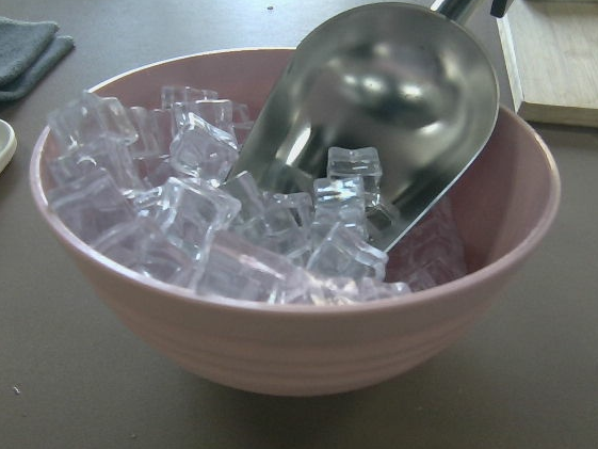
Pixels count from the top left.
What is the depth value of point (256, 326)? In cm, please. 13.4
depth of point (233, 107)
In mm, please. 260
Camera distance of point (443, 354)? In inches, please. 9.8
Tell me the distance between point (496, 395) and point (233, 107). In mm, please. 193
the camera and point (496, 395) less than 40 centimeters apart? Yes
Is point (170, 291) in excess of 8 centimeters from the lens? Yes
